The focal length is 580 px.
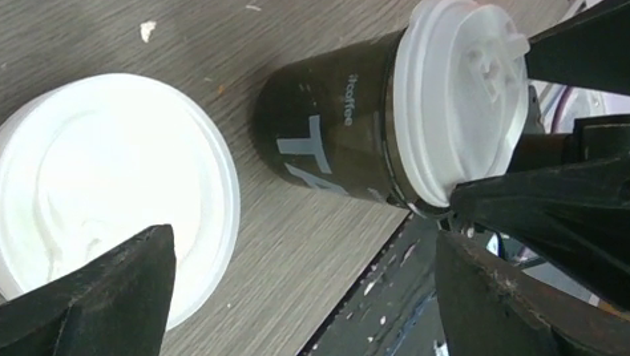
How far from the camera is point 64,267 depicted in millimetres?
186

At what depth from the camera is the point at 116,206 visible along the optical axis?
0.201m

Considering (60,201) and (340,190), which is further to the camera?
(340,190)

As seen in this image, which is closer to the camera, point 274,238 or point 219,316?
point 219,316

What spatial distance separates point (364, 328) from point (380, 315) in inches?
0.72

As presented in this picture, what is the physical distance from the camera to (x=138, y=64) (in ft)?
0.804

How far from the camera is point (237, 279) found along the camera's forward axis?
0.290 metres

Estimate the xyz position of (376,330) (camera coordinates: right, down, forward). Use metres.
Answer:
(0.041, 0.100, 0.379)

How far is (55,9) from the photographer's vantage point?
218 mm

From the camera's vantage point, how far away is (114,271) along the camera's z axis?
108 millimetres

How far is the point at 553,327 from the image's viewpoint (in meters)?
0.082

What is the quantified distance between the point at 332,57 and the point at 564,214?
117 millimetres

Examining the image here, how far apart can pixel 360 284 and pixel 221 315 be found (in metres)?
0.112

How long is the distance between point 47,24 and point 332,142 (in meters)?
0.121

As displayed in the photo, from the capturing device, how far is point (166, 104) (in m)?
0.213

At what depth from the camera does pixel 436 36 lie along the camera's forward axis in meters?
0.215

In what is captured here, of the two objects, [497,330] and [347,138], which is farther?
[347,138]

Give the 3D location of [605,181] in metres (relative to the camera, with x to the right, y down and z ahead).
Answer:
(0.087, 0.001, 0.173)

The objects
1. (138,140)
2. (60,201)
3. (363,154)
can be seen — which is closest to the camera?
(60,201)

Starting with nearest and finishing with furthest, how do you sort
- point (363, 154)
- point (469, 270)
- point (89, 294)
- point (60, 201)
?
point (89, 294) → point (469, 270) → point (60, 201) → point (363, 154)

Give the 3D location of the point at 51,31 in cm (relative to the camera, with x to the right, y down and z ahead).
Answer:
(-10.1, -5.6, 21.7)

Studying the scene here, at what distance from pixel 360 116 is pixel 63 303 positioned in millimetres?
155

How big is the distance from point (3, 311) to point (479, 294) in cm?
8.2
